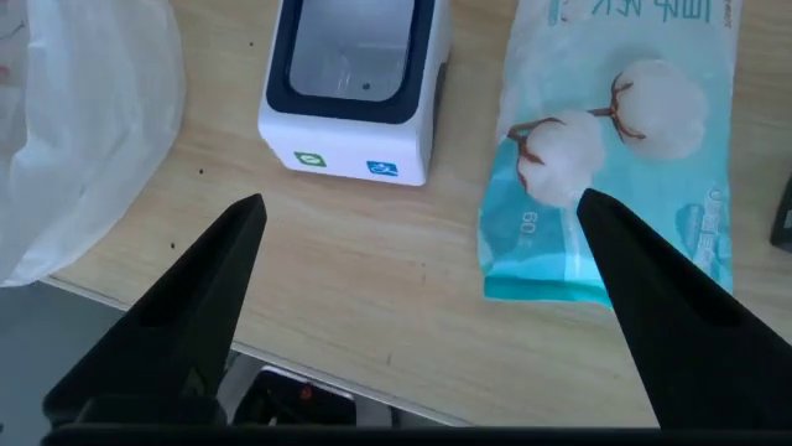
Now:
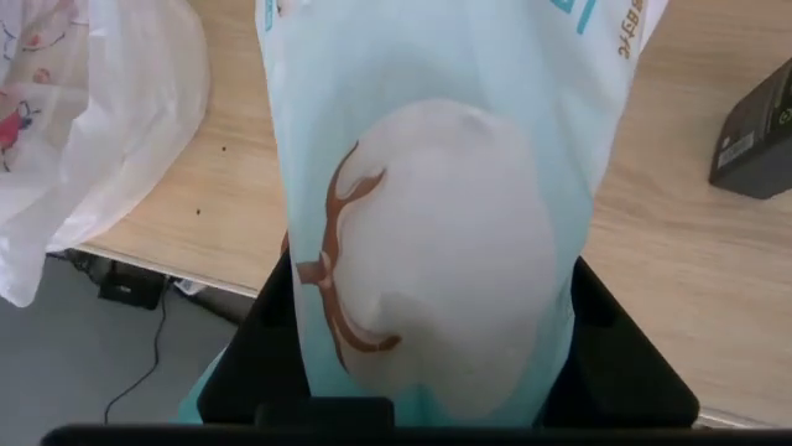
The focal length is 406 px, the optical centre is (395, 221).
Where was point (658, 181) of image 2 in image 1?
hidden
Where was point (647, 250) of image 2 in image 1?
hidden
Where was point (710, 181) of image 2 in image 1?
[772, 241]
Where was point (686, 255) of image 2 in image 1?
hidden
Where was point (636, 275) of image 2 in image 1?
hidden
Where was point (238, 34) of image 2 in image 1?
[218, 30]
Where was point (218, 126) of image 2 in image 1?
[195, 144]
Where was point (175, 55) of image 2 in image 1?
[140, 61]
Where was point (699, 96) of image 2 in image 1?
[765, 128]
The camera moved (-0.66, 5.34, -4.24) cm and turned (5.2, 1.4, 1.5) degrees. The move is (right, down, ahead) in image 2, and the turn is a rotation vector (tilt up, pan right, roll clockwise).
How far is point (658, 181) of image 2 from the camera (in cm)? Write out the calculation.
In image 1: hidden, so can't triangulate
Depth by eye: about 28.3 cm
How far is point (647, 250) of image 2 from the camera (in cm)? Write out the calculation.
In image 1: hidden, so can't triangulate
Depth by eye: about 26.8 cm
